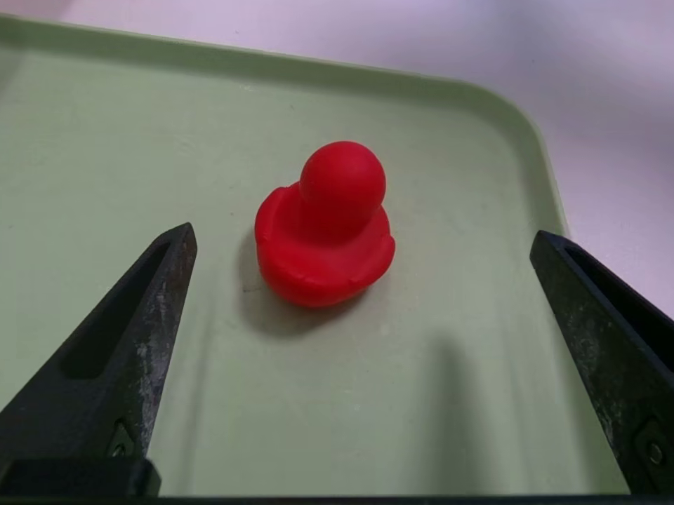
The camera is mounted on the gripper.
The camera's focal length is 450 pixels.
**Which is closest to the camera between the surface at (80, 156) and the red duck at (325, 246)? Reply in plain English.**
Looking at the surface at (80, 156) and the red duck at (325, 246), what sits nearer the lens is the red duck at (325, 246).

**From the camera, how far is the green tray at (57, 176)? Reply in plain English.**
In this image, the depth of the green tray at (57, 176) is roughly 165 millimetres.

**Please determine how far apart the red duck at (325, 246) and the green tray at (57, 176) are. Reply in plain English.**
The green tray at (57, 176) lies at a distance from the red duck at (325, 246) of about 107 millimetres.

**Judging by depth only, is the surface at (291, 336) nearer to the viewer than the surface at (100, 431)? Reply YES or NO.**
NO

